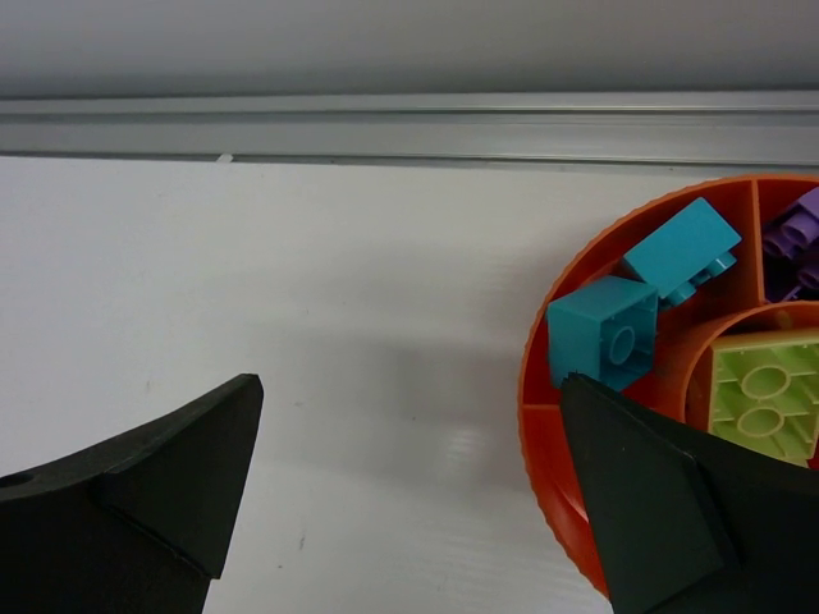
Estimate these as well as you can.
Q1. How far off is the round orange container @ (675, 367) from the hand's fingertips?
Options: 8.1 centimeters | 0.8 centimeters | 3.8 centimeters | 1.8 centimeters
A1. 8.1 centimeters

